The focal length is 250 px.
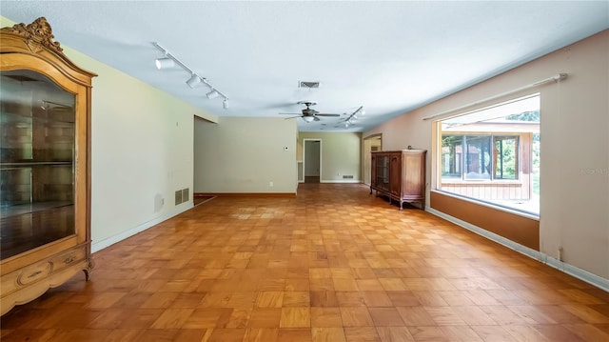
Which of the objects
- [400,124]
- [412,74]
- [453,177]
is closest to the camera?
[412,74]

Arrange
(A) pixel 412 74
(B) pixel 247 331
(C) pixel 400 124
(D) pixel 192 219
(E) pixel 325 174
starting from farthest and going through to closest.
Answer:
(E) pixel 325 174
(C) pixel 400 124
(D) pixel 192 219
(A) pixel 412 74
(B) pixel 247 331

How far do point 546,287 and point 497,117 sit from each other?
3.19 metres

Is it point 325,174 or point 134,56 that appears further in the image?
point 325,174

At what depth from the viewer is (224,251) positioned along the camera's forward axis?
294 centimetres

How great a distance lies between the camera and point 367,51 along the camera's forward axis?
2555 millimetres

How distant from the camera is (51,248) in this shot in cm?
183

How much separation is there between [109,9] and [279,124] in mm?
5141

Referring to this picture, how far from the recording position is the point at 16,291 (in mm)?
1587

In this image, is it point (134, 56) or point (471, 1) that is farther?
point (134, 56)

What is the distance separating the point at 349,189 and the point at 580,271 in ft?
21.7

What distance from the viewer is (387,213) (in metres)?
4.97

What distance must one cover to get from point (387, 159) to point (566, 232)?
385cm

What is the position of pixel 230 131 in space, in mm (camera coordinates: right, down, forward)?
(-2023, -1070, 6926)

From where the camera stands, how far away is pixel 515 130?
17.2 feet

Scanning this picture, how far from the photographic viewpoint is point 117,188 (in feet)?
10.5

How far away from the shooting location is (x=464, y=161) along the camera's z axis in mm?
5547

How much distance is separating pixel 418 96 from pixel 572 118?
2.22 meters

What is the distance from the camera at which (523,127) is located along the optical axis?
500 centimetres

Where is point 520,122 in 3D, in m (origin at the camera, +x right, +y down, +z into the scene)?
(4.13, -0.93, 4.82)

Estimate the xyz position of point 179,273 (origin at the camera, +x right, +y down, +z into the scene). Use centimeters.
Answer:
(-118, 97, 237)

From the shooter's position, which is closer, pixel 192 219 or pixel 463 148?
pixel 192 219

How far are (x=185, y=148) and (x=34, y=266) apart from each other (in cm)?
348
